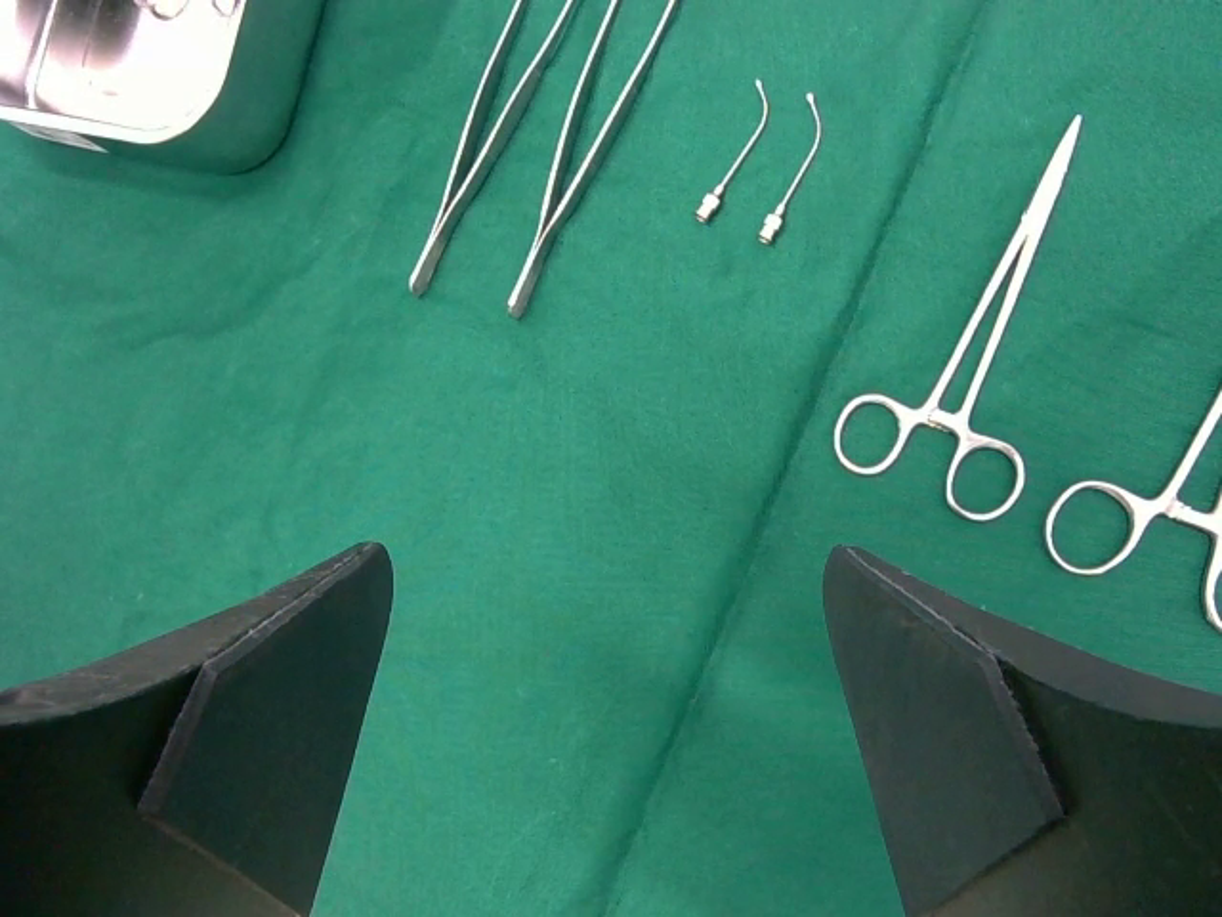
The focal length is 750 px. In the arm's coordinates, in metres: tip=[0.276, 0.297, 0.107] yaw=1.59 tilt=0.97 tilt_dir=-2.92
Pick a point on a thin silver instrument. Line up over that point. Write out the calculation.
Thin silver instrument: pixel (951, 421)
Where the gripper would land: (683, 536)
Offset right in the image: about 0.084 m
Offset up in the image: about 0.036 m
Image right, in the arm's axes = (cos(yaw), sin(yaw)) = (cos(1.59), sin(1.59)) = (-0.019, 1.000)
Image up, in the arm's axes = (-sin(yaw), cos(yaw)) = (-1.000, -0.019)
Move = offset right * image right + offset up * image up = 0.084 * (-0.019, 1.000) + 0.036 * (-1.000, -0.019) = (-0.038, 0.083) m
Goal = tip + move = (0.276, 0.297) + (-0.038, 0.083) = (0.238, 0.380) m
Distance to move = sqrt((-0.038)^2 + 0.083^2) = 0.091 m
Lined up before moving (within 0.02 m)? 0.091 >= 0.02, so no
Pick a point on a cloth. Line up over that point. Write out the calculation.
Cloth: pixel (608, 497)
Where the gripper would land: (683, 536)
Offset right in the image: about -0.025 m
Offset up in the image: about 0.013 m
Image right, in the arm's axes = (cos(yaw), sin(yaw)) = (cos(1.59), sin(1.59)) = (-0.019, 1.000)
Image up, in the arm's axes = (-sin(yaw), cos(yaw)) = (-1.000, -0.019)
Move = offset right * image right + offset up * image up = -0.025 * (-0.019, 1.000) + 0.013 * (-1.000, -0.019) = (-0.013, -0.025) m
Goal = tip + move = (0.276, 0.297) + (-0.013, -0.025) = (0.263, 0.272) m
Distance to move = sqrt((-0.013)^2 + (-0.025)^2) = 0.028 m
Lined up before moving (within 0.02 m)? 0.028 >= 0.02, so no
